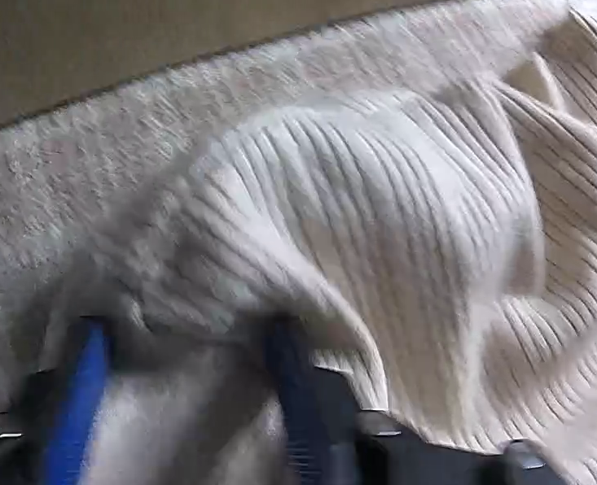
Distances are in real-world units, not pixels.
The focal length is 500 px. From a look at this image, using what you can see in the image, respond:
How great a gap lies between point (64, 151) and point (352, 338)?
13.1cm

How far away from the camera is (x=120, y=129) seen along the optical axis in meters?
0.177

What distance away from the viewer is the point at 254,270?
0.332 feet

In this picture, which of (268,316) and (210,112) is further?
(210,112)

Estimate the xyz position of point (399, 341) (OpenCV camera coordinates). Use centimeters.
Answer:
(2.5, 2.4, 12.1)

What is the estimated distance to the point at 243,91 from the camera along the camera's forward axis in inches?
7.38

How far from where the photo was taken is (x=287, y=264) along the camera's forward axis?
0.103 m

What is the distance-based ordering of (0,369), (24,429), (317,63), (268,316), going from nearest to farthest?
(24,429)
(268,316)
(0,369)
(317,63)

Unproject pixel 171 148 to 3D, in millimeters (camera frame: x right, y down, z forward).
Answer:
(-46, -34, 177)

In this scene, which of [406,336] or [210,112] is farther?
[210,112]

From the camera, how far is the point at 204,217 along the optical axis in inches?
3.99

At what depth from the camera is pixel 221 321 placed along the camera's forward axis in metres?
0.105

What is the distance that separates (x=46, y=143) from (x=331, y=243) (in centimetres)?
12.6

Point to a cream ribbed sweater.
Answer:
[483,216]

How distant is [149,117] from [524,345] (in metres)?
0.153

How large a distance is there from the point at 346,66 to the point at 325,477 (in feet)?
0.546

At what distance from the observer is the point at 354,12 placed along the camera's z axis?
196 mm

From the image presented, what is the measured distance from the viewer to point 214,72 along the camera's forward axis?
0.188 m
